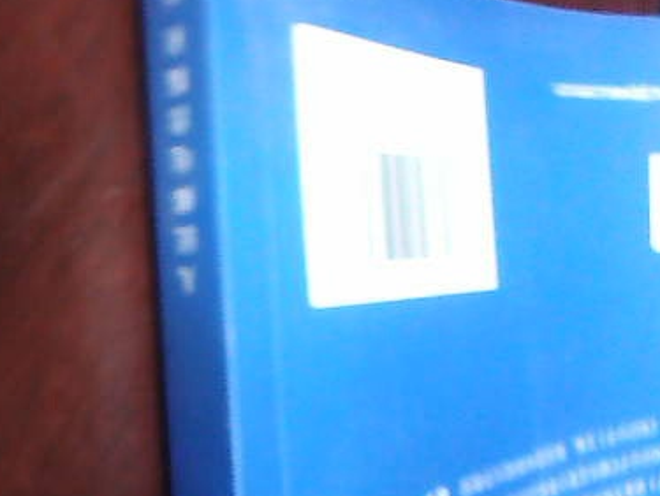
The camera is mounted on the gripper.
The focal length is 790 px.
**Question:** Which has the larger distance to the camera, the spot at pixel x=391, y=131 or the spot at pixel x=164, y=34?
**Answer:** The spot at pixel x=391, y=131

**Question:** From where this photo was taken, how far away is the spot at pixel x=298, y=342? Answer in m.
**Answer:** Approximately 0.127 m

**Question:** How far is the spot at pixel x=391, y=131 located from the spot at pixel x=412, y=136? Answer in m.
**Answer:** Approximately 0.006 m

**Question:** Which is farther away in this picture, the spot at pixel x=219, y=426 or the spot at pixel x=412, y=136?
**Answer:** The spot at pixel x=412, y=136

